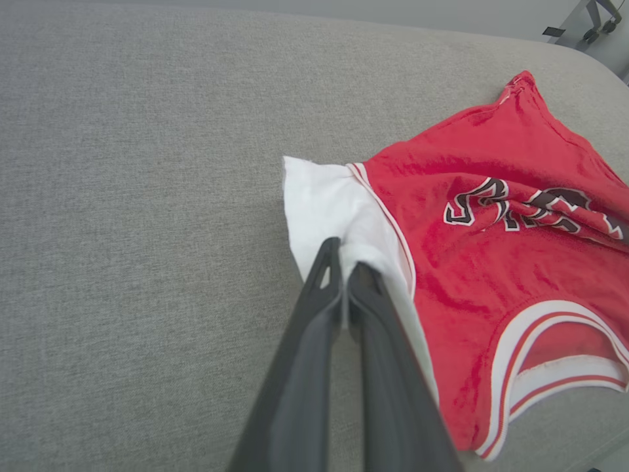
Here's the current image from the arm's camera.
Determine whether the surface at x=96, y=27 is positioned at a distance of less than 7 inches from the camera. No.
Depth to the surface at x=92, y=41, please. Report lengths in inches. 10.3 inches.
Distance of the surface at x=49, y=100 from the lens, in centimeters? 22.3 centimeters.
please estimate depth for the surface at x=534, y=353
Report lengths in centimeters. 20.8 centimeters.
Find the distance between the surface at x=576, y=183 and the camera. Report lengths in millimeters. 236 millimeters.
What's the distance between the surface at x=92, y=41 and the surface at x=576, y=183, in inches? 16.1 inches.
